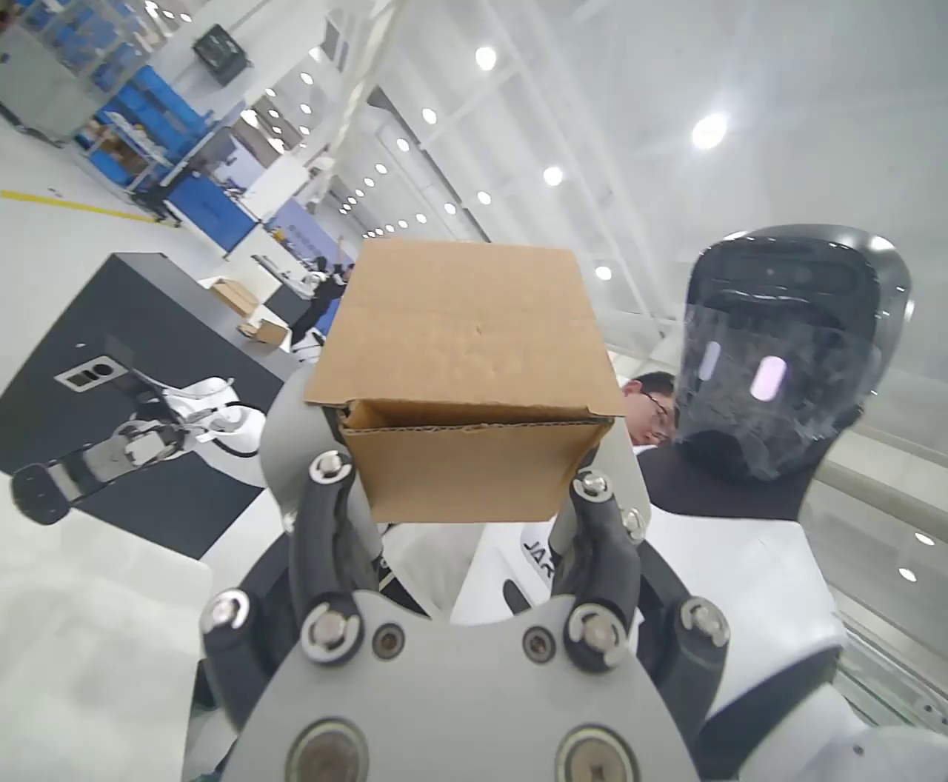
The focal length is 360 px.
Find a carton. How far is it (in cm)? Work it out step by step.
Pixel: (461, 347)
Opposite edges: (310, 381), (617, 381)
Apparent size = 617 - 310 = 307 px
Actual size ≈ 8.4 cm
Distance = focal length × actual size / apparent size = 360 × 8.4 / 307 = 9.9 cm
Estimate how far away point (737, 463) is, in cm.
30.7
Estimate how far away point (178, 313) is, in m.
0.94
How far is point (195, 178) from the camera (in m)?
5.04
